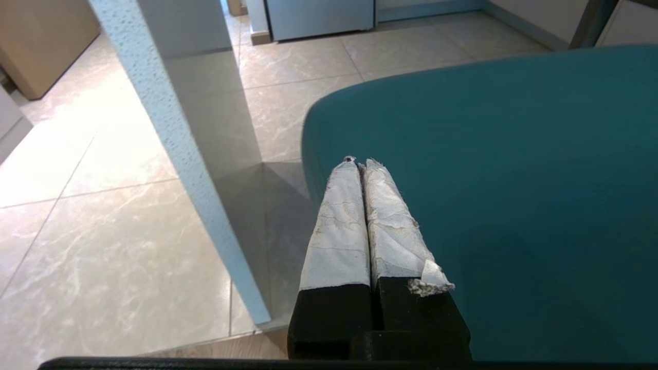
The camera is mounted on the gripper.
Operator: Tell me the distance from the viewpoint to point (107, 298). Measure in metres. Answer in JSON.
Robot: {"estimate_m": 0.861}
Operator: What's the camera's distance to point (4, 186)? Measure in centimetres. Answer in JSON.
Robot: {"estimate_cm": 121.2}
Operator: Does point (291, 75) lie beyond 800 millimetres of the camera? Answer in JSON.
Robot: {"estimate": true}
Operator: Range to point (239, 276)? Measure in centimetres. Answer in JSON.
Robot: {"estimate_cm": 64.0}
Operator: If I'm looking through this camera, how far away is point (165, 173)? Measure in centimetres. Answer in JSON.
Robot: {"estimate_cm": 121.0}
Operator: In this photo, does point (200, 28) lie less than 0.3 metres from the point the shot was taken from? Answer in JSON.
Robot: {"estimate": false}
